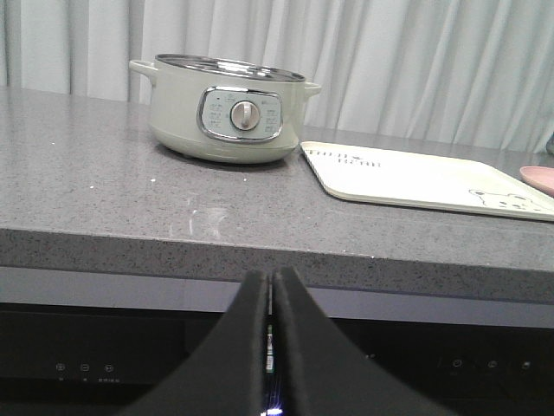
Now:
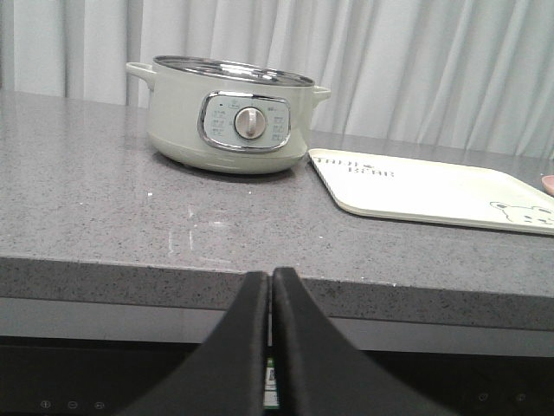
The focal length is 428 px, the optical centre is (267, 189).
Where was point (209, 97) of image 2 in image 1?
[206, 92]
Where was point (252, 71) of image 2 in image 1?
[247, 68]
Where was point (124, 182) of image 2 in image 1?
[129, 170]
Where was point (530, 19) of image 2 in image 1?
[513, 19]
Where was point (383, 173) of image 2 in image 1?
[371, 164]
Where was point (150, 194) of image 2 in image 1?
[153, 180]
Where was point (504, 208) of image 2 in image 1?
[481, 195]
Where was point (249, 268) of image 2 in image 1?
[244, 242]
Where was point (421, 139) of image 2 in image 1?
[409, 134]
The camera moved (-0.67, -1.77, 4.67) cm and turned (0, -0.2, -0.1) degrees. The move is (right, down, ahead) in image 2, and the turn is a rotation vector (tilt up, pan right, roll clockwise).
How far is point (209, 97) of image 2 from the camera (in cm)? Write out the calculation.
Match in image 1: (206, 92)
Lens distortion: small
With the camera's turn undone = (206, 92) rotated by (0, 0.2, 0.1) degrees = (208, 92)
Disparity in y = 92 - 97 = -5 px, too small to triangulate
Depth by eye ~ 52.9 cm
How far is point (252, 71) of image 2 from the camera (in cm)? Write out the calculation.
Match in image 1: (247, 68)
Lens distortion: small
With the camera's turn undone = (247, 68) rotated by (0, 0.2, 0.1) degrees = (249, 68)
Disparity in x = 249 - 252 = -3 px, too small to triangulate
Depth by eye ~ 73.9 cm
